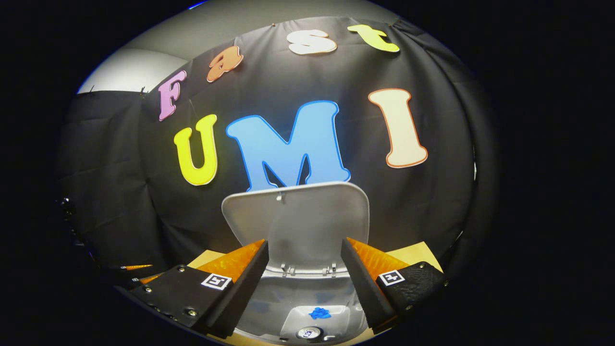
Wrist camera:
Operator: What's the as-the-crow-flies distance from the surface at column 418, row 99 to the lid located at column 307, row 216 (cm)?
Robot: About 57.2 cm.
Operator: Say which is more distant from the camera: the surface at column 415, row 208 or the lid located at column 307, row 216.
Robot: The surface at column 415, row 208 sits farther back.
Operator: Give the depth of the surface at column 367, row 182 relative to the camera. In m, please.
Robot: Maybe 0.443 m.
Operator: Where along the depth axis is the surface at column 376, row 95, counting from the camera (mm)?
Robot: Estimated at 385 mm.
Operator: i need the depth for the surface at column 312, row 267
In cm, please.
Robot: Looks like 21.6 cm.
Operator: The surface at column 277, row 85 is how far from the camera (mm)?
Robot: 408 mm from the camera.
